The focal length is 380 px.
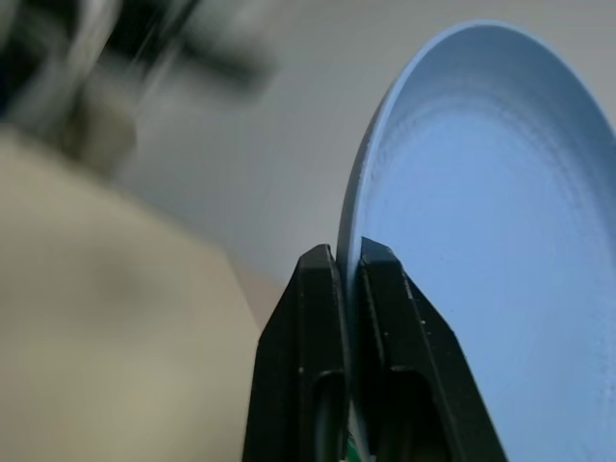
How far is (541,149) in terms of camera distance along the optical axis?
0.568 ft

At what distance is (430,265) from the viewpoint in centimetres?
12.8

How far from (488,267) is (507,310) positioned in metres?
0.019

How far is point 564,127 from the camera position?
0.176 m

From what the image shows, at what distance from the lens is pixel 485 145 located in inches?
5.99

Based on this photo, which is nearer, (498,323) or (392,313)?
(392,313)

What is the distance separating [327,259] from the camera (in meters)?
0.078

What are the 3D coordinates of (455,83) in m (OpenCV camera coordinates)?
(0.055, -0.053, 0.136)

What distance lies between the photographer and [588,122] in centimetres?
17.7

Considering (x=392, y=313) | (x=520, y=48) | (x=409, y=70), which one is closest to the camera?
(x=392, y=313)

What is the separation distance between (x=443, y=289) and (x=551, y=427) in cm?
7.7

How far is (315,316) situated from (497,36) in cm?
12.9

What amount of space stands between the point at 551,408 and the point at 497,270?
61 millimetres

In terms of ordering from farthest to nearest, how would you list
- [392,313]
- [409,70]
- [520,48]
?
[520,48]
[409,70]
[392,313]

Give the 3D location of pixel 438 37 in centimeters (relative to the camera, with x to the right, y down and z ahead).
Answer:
(4.2, -6.0, 11.7)

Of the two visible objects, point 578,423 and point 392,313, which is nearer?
point 392,313

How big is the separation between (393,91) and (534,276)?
11.3 cm

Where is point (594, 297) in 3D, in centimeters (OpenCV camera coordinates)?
(13.9, 3.2, 18.0)

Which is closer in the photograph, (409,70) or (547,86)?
(409,70)

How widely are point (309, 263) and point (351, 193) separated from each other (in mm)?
21

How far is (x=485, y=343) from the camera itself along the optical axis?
13.5 cm

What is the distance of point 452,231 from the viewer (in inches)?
5.35

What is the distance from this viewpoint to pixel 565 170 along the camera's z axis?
0.182 meters
